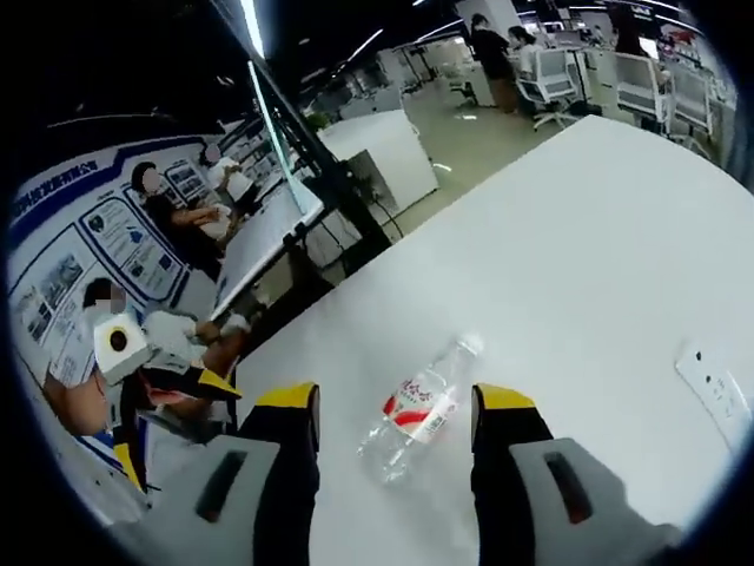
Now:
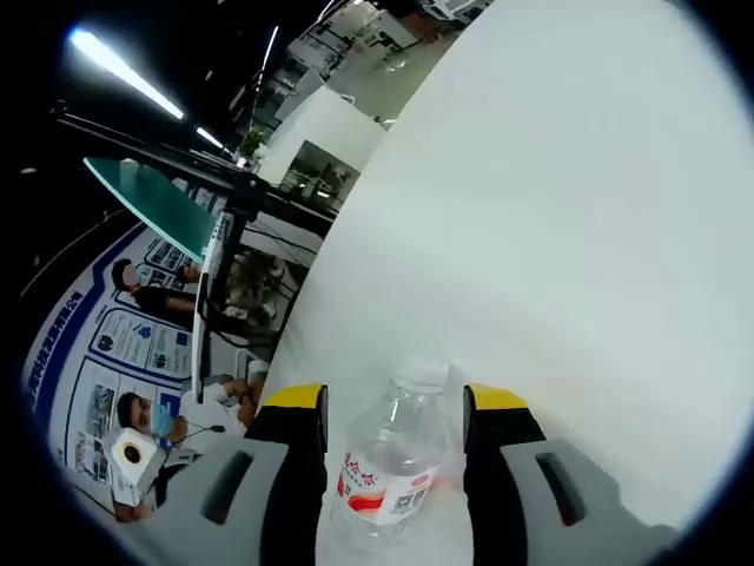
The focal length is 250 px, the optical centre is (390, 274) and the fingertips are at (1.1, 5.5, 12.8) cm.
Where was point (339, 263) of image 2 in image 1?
[394, 273]
